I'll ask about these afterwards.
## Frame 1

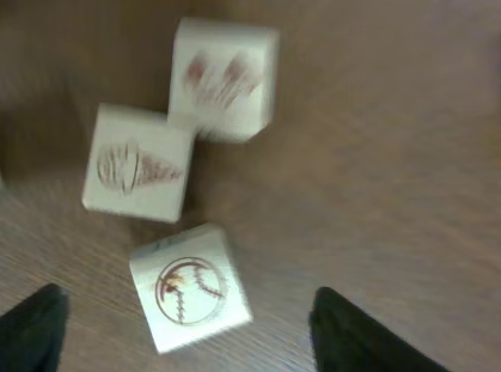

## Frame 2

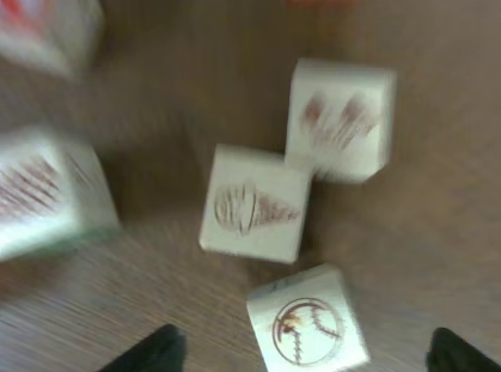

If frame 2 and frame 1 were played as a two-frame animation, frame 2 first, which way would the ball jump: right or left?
Left

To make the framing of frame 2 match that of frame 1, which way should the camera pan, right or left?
Right

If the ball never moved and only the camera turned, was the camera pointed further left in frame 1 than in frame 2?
No

